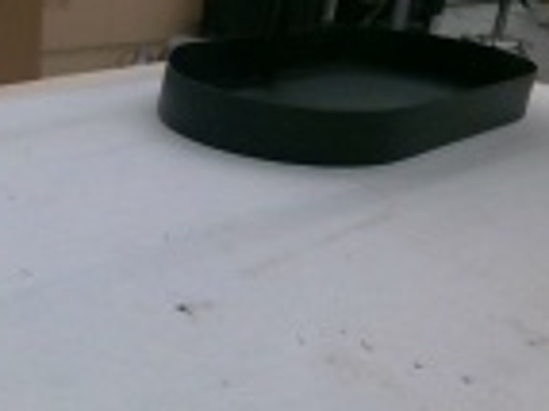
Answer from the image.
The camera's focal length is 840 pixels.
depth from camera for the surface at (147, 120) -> 0.478 m
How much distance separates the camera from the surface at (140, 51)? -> 3.427 m
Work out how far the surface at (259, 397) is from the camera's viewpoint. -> 0.239 m
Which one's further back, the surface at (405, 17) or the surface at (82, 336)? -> The surface at (405, 17)
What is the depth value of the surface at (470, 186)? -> 0.447 m
